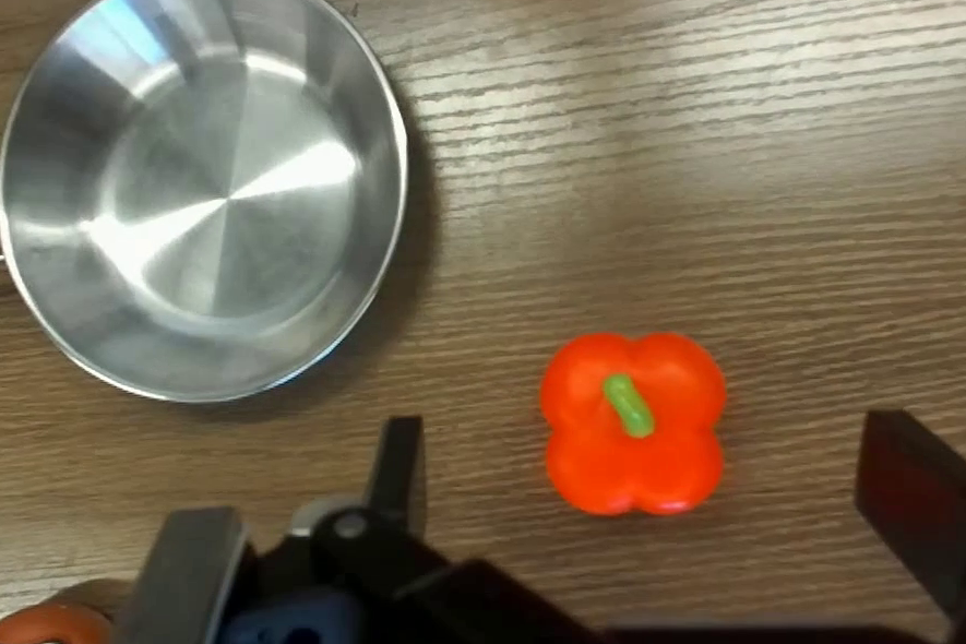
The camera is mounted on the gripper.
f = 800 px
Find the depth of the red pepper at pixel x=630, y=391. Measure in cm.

19.0 cm

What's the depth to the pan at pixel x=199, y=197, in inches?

10.7 in

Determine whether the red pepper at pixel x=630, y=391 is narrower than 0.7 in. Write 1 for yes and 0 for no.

0

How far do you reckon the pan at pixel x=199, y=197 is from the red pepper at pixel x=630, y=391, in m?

0.168 m

